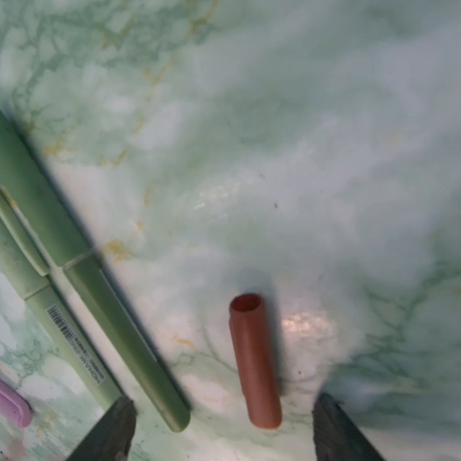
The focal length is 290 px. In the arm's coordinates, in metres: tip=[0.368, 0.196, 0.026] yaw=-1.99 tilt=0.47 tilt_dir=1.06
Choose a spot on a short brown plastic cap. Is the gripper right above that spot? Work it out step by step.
Short brown plastic cap: pixel (255, 361)
Where the gripper would land: (239, 375)
Offset right in the image ≈ 0.009 m
Offset up in the image ≈ 0.018 m
Image right, in the arm's axes = (cos(yaw), sin(yaw)) = (cos(-1.99), sin(-1.99)) = (-0.407, -0.913)
Image up, in the arm's axes = (-sin(yaw), cos(yaw)) = (0.913, -0.407)
Move = offset right · image right + offset up · image up = 0.009 · (-0.407, -0.913) + 0.018 · (0.913, -0.407) = (0.013, -0.016) m
Goal = tip + move = (0.368, 0.196) + (0.013, -0.016) = (0.381, 0.180) m
Length of the move = √(0.013² + (-0.016)²) = 0.021 m
Lined up (within 0.02 m)? 0.021 ≥ 0.02, so no
